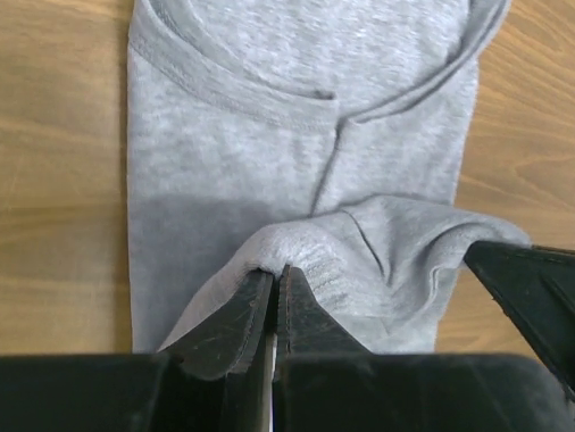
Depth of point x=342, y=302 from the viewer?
204 millimetres

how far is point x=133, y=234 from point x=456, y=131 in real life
198 millimetres

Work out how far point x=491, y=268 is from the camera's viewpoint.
213 millimetres

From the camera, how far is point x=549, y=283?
198 millimetres

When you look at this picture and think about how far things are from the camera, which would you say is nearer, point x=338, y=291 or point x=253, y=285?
Point x=253, y=285

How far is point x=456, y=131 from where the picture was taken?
271 millimetres

